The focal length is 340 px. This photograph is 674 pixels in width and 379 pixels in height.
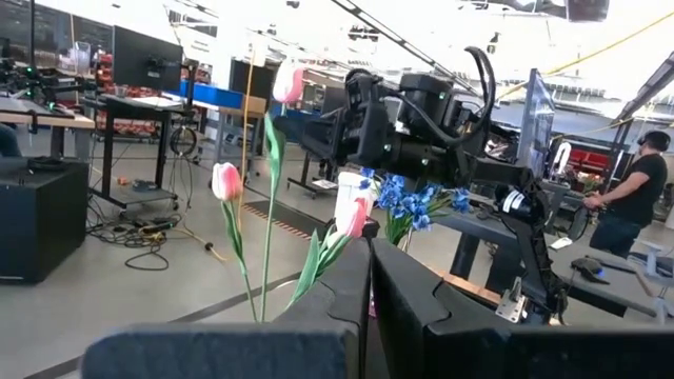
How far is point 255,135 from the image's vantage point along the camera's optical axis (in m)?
5.22

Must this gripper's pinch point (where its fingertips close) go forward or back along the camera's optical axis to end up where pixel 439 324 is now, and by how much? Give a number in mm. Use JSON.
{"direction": "back", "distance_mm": 53}

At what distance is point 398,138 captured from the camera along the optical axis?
42.9 centimetres

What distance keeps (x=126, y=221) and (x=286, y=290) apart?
158.4 cm

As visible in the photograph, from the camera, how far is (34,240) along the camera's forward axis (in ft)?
5.89

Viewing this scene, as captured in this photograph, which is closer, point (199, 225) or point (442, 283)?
point (442, 283)

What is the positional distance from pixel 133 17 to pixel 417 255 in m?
5.04

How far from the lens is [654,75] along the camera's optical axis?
12.459ft

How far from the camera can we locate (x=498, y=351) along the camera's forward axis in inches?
1.45

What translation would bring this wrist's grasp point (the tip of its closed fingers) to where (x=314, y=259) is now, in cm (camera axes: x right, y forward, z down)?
(-3.9, 27.6, 5.6)

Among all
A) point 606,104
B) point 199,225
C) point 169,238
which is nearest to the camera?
point 169,238

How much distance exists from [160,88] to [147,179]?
1.26 meters

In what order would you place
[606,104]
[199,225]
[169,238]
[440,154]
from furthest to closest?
[606,104] > [199,225] > [169,238] > [440,154]

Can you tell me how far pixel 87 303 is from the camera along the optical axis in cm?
182.1

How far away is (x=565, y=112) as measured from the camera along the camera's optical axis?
4729mm

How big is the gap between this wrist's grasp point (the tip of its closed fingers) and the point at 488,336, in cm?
7.1

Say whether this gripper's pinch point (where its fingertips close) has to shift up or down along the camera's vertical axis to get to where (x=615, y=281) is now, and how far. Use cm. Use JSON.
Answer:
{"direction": "down", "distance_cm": 27.5}

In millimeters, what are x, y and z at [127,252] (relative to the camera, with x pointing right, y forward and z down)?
(-1519, 2423, 425)

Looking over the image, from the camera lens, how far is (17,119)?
192.4cm

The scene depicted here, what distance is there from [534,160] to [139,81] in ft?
9.70

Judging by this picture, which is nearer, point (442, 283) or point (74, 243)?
point (442, 283)

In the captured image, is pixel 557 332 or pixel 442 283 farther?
pixel 442 283

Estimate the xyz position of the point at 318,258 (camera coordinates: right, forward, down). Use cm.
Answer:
(-2.4, 38.8, 7.5)

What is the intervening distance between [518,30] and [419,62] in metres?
1.35

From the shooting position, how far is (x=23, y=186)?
1.69 metres

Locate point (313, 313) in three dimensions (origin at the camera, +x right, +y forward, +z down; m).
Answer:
(-0.005, 0.060, 0.021)

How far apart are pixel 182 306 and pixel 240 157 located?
3.37 meters
